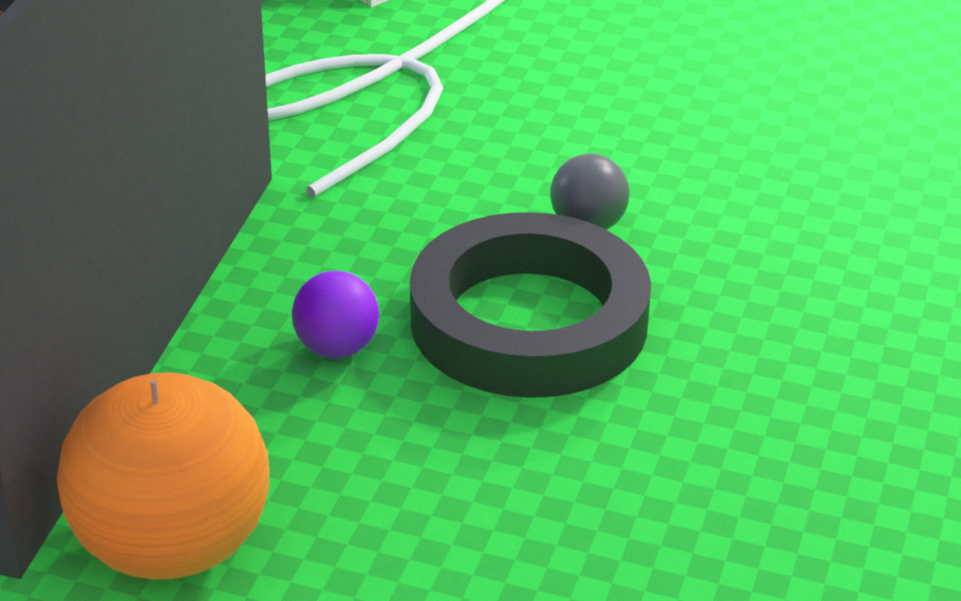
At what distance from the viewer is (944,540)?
2.584 feet

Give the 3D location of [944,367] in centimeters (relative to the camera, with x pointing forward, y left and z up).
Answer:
(87.8, -21.3, -3.1)

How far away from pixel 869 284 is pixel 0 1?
1.413 ft

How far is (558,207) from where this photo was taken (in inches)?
37.16

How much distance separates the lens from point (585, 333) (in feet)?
2.808

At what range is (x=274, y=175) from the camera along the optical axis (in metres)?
0.998

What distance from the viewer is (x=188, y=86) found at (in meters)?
0.855

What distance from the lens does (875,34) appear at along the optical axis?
112.7cm

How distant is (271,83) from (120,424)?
38.1cm

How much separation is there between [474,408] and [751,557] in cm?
14.6

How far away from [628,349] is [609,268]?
0.154 ft

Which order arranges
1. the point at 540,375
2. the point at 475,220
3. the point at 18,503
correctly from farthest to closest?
the point at 475,220 > the point at 540,375 > the point at 18,503

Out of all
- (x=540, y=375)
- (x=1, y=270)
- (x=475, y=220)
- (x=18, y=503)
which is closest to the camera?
(x=1, y=270)

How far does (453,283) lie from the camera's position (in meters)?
0.903

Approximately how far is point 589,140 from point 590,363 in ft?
0.689

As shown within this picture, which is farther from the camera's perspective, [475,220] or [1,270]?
[475,220]

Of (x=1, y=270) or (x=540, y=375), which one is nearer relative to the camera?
(x=1, y=270)

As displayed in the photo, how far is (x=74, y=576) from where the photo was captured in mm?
764

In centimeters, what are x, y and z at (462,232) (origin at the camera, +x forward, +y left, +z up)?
(91.7, 0.8, 3.3)

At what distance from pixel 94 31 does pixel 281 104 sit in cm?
31.1

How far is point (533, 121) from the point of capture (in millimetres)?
1044

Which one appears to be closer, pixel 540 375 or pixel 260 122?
pixel 540 375

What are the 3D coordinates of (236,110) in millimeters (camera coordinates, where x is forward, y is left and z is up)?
(924, 118, 92)
